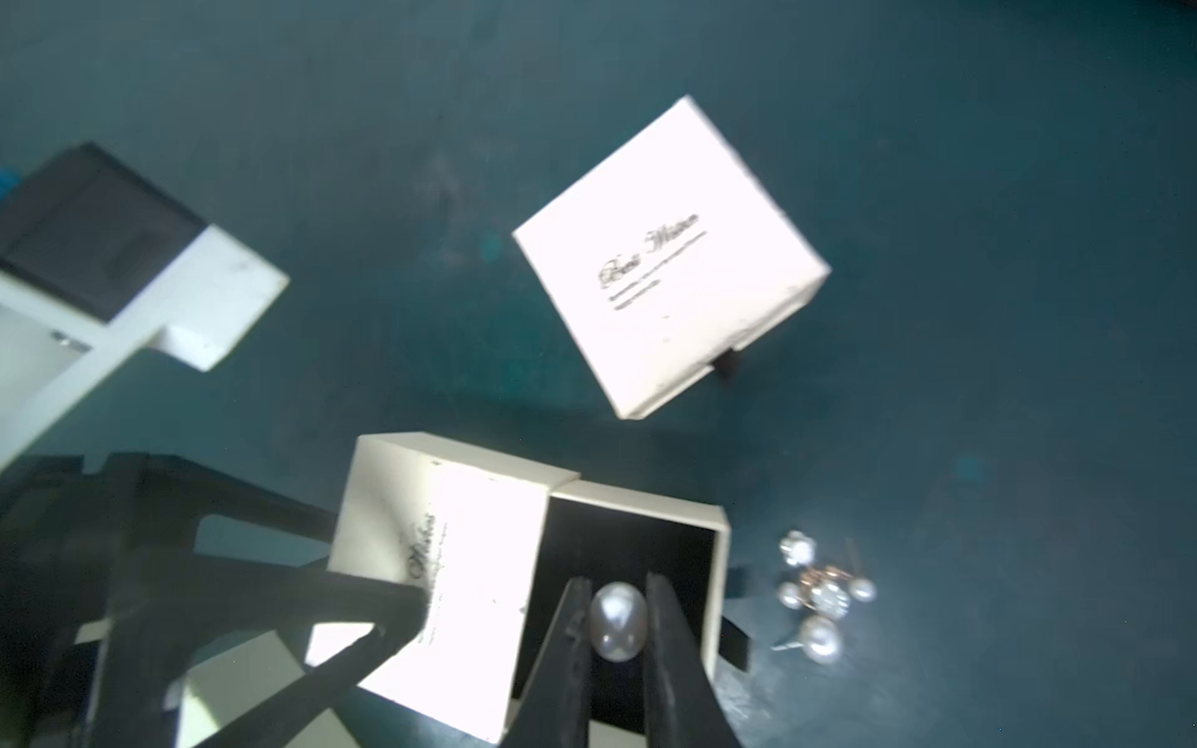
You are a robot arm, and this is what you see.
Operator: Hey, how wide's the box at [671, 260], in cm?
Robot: 7.9
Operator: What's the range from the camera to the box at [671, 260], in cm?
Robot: 14.6
